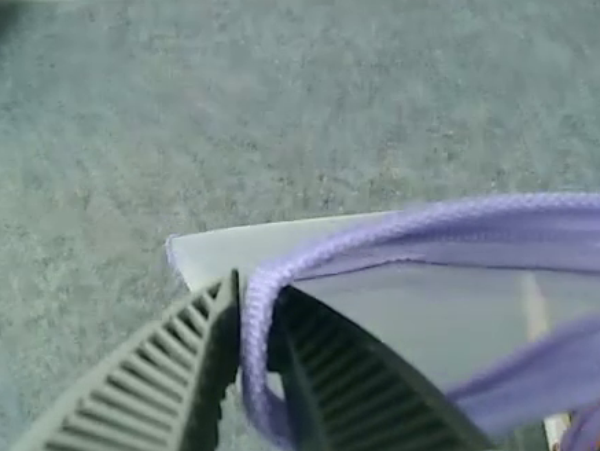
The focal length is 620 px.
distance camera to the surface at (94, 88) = 416 mm
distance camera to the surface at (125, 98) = 409 mm
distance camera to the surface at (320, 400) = 97 mm
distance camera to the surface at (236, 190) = 360 mm
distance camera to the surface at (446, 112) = 390 mm
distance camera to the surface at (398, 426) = 89 mm
